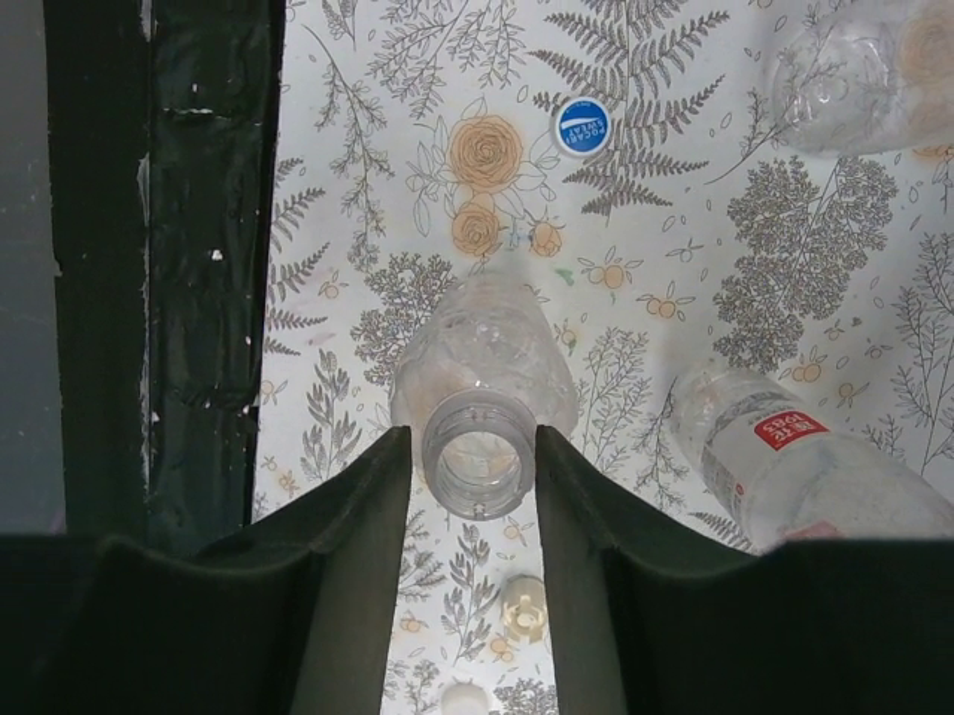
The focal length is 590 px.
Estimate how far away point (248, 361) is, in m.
0.355
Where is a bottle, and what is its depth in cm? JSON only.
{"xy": [790, 477], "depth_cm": 22.9}
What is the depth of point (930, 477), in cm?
35.9
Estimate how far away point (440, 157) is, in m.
0.318
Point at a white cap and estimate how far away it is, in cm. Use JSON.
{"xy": [468, 693], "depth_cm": 41.3}
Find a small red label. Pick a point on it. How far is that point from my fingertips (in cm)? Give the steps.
Where the fingertips would meet: at (472, 439), depth ≈ 14.9 cm
Small red label: at (783, 428), depth ≈ 25.4 cm
Forward = object depth - fingertip depth = 25.4 - 14.9 = 10.5 cm
Right of the fingertips ≈ 13.5 cm
Down from the fingertips ≈ 0.9 cm
Total distance = sqrt(forward^2 + right^2 + down^2) = sqrt(10.5^2 + 13.5^2 + 0.9^2) = 17.1 cm
